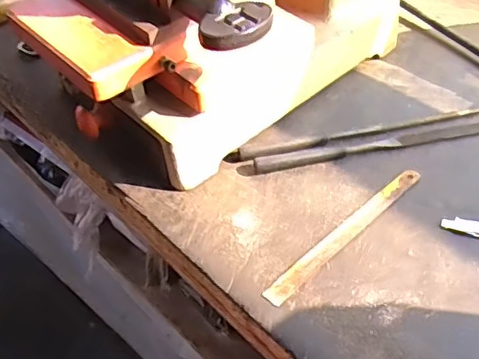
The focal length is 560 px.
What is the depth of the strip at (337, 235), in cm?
32.4
